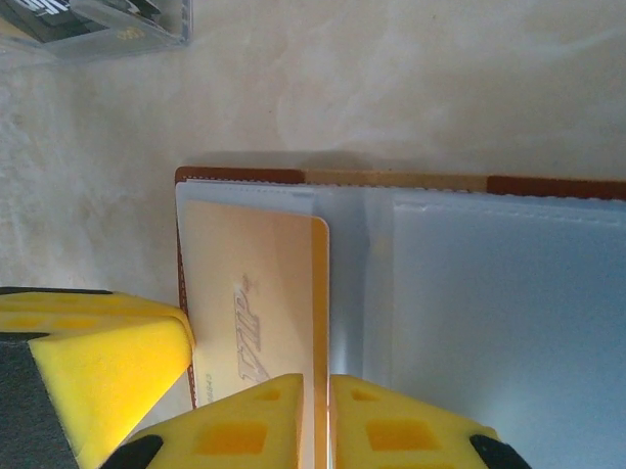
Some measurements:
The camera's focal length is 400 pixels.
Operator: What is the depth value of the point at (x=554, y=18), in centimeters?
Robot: 6.6 cm, roughly.
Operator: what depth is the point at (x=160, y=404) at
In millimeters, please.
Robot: The camera is 183 mm from the point at (x=160, y=404).
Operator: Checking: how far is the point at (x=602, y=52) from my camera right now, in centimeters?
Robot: I'd say 6.3 cm.
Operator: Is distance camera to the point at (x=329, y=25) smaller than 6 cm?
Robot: Nope.
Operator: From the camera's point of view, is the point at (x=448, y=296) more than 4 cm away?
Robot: Yep.
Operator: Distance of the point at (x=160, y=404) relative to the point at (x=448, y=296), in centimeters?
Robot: 15.9 cm or so.
